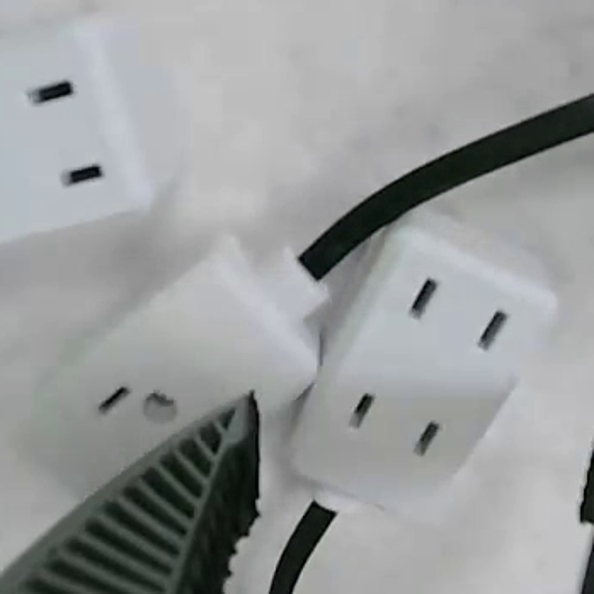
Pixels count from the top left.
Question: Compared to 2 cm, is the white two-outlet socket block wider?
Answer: yes

